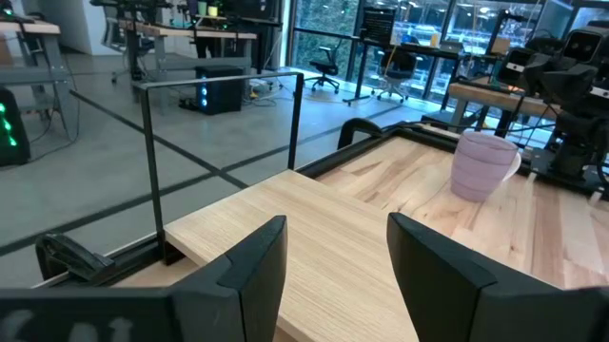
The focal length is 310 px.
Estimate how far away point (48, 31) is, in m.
2.00
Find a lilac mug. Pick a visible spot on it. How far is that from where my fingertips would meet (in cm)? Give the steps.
Where the fingertips would meet: pixel (336, 227), depth: about 11.0 cm
Lilac mug: pixel (487, 161), depth: about 48.9 cm
Forward = object depth - fingertip depth = 48.9 - 11.0 = 37.9 cm
Right of the fingertips: about 27.7 cm
Down from the fingertips: about -4.0 cm
Straight-line distance = sqrt(forward^2 + right^2 + down^2) = sqrt(37.9^2 + 27.7^2 + (-4.0)^2) = 47.1 cm
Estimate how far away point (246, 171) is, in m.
2.38
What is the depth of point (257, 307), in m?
0.07
